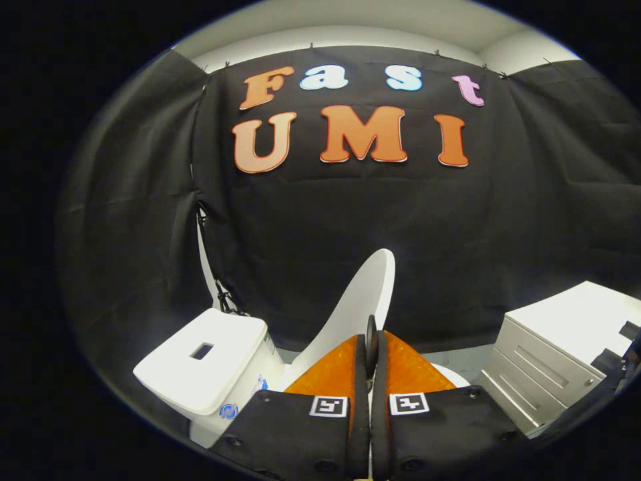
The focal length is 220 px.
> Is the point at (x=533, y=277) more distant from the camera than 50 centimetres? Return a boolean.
true
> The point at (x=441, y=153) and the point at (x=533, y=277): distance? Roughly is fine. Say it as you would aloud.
one hundred four centimetres
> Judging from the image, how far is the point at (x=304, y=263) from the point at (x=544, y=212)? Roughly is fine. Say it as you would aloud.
one hundred forty-one centimetres
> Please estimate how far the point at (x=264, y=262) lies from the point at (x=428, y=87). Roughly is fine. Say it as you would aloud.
one hundred thirty-eight centimetres
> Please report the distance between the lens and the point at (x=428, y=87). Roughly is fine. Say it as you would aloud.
seventy centimetres
